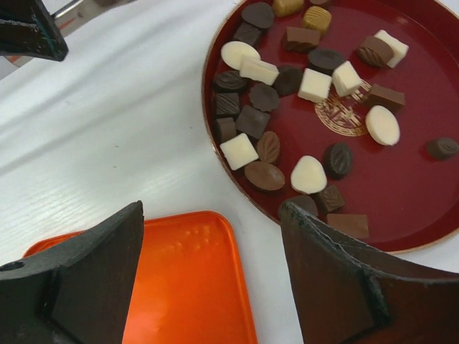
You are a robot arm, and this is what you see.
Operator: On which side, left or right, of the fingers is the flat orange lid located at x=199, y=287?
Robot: left
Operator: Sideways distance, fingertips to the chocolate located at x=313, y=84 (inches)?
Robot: right 3.9 inches
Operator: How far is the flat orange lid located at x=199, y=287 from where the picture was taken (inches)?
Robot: 10.5 inches
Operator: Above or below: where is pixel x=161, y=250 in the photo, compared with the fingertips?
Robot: below
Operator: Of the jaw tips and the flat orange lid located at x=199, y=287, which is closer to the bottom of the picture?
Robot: the flat orange lid located at x=199, y=287
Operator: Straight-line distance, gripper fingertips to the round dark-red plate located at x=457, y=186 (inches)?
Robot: 11.1 inches
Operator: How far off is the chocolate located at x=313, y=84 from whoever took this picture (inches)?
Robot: 11.9 inches
